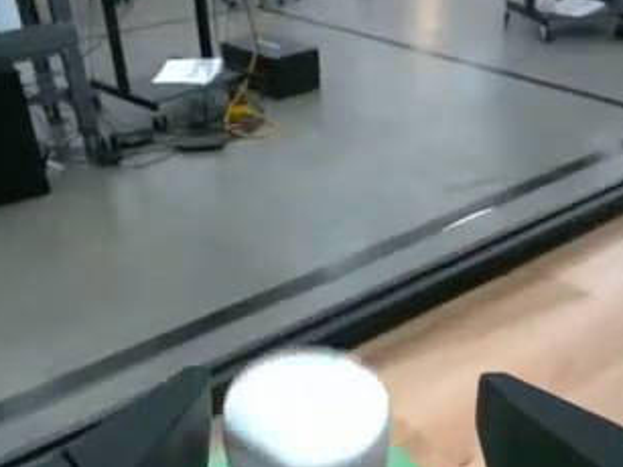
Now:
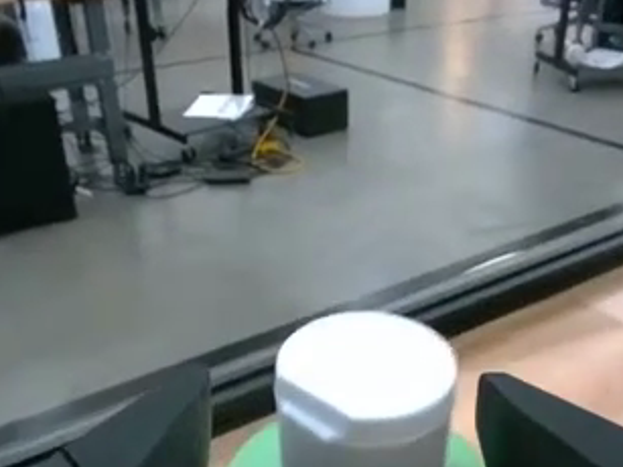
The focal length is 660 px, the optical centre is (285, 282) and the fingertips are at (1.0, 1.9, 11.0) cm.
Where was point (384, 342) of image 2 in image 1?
[326, 384]
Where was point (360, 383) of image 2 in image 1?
[306, 428]
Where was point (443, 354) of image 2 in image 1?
[376, 388]
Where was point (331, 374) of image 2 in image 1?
[281, 420]
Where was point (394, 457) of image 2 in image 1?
out of view
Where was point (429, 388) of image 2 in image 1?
[365, 431]
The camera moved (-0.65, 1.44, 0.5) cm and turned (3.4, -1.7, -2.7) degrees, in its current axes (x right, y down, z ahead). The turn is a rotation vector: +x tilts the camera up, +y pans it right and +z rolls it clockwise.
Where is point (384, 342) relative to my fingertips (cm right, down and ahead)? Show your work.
In image 1: (326, 384)
Lens distortion: small
With the camera's turn undone = (326, 384) rotated by (-3.4, 1.7, 2.7) degrees = (340, 427)
Parallax in y = 427 - 342 = 85 px
Pixels from centre = 427 - 282 = 145 px
Depth = (focal length * move down - pixels from centre * move ahead) / parallax = (660 * 1.44 - 145 * 0.5) / 85 = (950.4 - 72.5) / 85 = 877.9 / 85 = 10.3 cm
Right of the camera = (x - centre x) * depth / focal length = (384 - 285) * 10.3 / 660 = 1.5 cm
Down from the camera = (y - centre y) * depth / focal length = (342 - 282) * 10.3 / 660 = 0.9 cm
Offset = (right, down, depth) - fingertips = (1.5, 0.9, 10.3) - (1.0, 1.9, 11.0) = (0.5, -1.0, -0.7) cm
Between the fingers? maybe
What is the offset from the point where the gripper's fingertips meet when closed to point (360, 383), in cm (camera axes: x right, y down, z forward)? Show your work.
In image 1: (306, 428)
Lens distortion: small
With the camera's turn undone = (306, 428) rotated by (-3.4, 1.7, 2.7) degrees = (318, 471)
Parallax in y = 471 - 383 = 88 px
Pixels from centre = 471 - 282 = 189 px
Depth = (focal length * move down - pixels from centre * move ahead) / parallax = (660 * 1.44 - 189 * 0.5) / 88 = (950.4 - 94.5) / 88 = 855.9 / 88 = 9.7 cm
Right of the camera = (x - centre x) * depth / focal length = (360 - 285) * 9.7 / 660 = 1.1 cm
Down from the camera = (y - centre y) * depth / focal length = (383 - 282) * 9.7 / 660 = 1.5 cm
Offset = (right, down, depth) - fingertips = (1.1, 1.5, 9.7) - (1.0, 1.9, 11.0) = (0.1, -0.4, -1.3) cm
Between the fingers? yes
